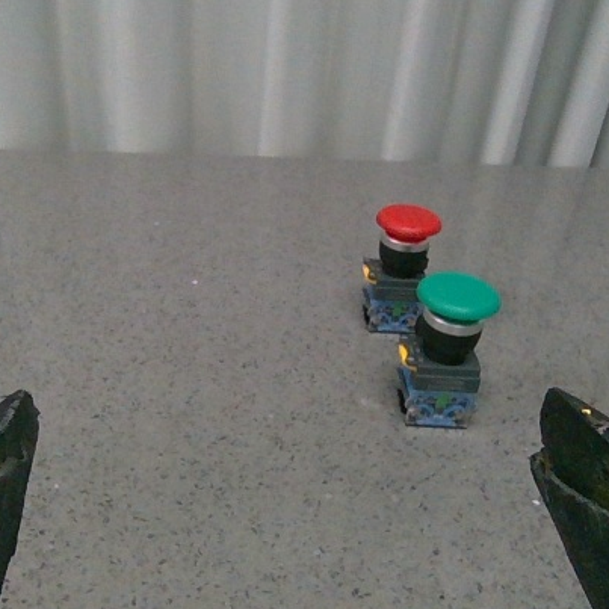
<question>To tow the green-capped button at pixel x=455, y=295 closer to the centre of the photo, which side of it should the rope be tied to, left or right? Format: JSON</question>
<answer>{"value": "left"}</answer>
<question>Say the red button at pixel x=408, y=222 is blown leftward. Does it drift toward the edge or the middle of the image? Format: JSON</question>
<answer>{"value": "the middle"}</answer>
